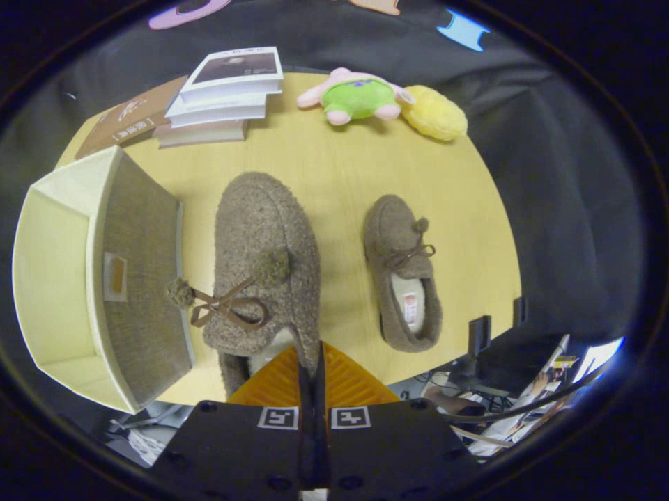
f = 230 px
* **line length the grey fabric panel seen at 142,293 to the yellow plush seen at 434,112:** 23.3 inches
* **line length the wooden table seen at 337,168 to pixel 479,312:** 15.7 inches
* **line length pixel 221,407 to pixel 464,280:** 16.3 inches
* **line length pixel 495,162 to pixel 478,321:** 34.8 inches
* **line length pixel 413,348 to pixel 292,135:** 16.6 inches
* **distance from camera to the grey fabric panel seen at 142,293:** 6.1 inches
